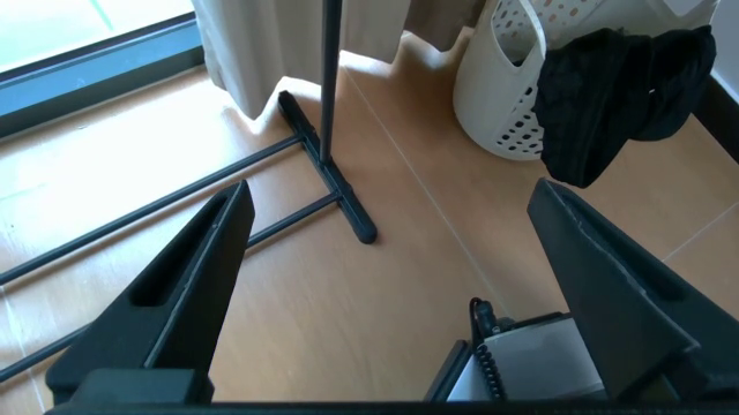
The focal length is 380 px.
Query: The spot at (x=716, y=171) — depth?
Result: It's about 1.005 meters away.
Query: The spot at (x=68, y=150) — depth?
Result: It's about 0.837 meters away.
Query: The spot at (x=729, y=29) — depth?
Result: It's about 0.959 meters away.
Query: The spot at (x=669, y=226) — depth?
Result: It's about 0.927 meters away.
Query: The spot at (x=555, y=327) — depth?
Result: It's about 0.558 meters away.
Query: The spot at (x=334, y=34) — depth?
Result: It's about 0.475 meters away.
